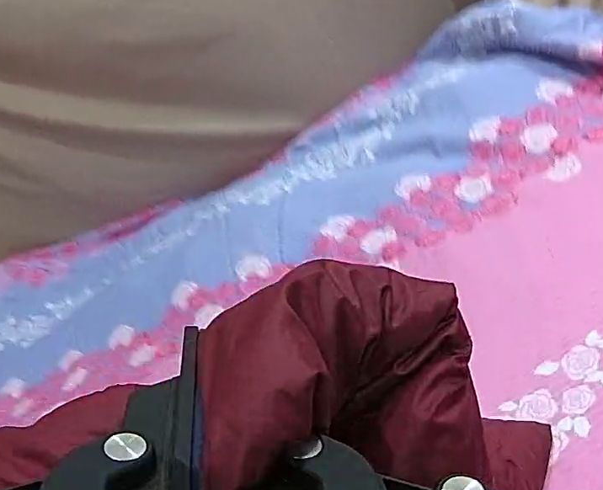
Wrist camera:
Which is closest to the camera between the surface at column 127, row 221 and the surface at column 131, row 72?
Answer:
The surface at column 131, row 72.
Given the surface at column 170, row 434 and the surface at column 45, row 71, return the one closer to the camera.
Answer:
The surface at column 170, row 434.
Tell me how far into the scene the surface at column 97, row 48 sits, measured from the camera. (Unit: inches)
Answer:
About 24.9 in.
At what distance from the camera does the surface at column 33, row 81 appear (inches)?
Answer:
About 25.8 in.
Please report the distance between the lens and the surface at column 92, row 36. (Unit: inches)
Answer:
About 24.4 in.
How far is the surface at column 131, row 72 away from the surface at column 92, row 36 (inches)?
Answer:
About 3.0 in.
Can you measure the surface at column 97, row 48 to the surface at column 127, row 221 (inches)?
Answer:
About 11.5 in.
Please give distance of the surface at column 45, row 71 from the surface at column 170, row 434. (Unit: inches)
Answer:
About 28.2 in.
